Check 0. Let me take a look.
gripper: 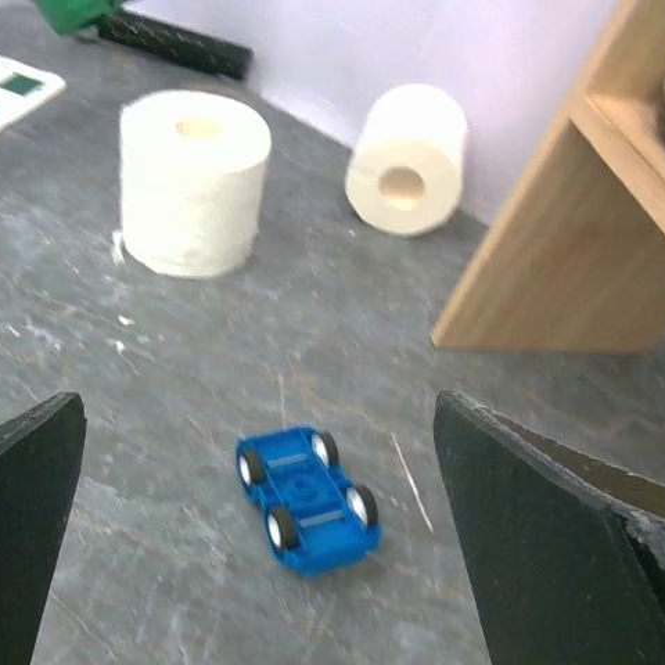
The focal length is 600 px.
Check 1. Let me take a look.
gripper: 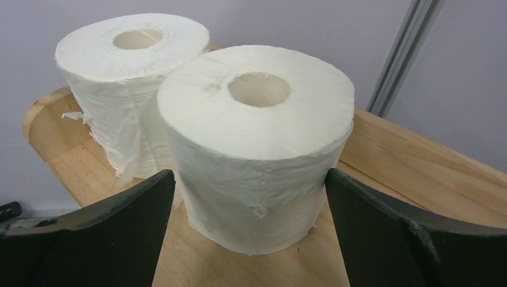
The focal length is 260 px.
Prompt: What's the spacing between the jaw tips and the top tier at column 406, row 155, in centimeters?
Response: About 13.0 centimetres

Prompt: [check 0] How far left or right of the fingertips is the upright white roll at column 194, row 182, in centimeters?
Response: Left 4.8 centimetres

